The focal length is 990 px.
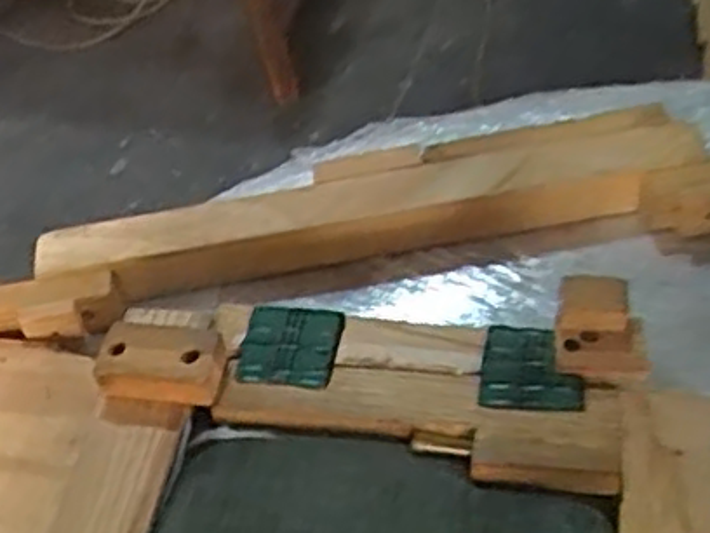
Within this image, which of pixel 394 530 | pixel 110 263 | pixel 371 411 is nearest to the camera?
pixel 394 530

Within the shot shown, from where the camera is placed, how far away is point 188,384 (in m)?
0.464

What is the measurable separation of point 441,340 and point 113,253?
8.07 inches

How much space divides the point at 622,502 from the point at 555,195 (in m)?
0.223

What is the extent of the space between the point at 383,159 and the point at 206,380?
20.3 cm

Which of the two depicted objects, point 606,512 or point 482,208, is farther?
point 482,208

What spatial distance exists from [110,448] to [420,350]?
155 millimetres

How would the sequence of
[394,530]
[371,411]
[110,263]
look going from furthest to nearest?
[110,263]
[371,411]
[394,530]

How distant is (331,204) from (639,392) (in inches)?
8.73

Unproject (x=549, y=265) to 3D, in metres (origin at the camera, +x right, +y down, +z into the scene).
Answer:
(0.118, -0.001, 0.602)

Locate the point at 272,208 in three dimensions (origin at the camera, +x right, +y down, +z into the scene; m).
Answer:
(-0.050, -0.035, 0.599)

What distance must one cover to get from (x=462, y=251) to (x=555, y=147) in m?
0.086

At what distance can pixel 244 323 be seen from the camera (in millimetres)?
510

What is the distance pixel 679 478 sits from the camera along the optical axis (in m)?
0.434

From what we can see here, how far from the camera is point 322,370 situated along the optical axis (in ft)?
1.613

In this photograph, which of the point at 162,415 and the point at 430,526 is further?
the point at 162,415

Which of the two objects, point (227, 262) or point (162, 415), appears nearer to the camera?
point (162, 415)

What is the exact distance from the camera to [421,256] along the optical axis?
605 millimetres

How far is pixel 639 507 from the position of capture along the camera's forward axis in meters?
0.428

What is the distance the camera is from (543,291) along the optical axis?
0.581 metres

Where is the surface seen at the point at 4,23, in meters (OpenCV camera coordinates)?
(-0.756, -0.523, 2.142)

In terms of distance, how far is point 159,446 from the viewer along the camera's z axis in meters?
0.463

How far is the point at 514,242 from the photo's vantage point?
1.988 ft
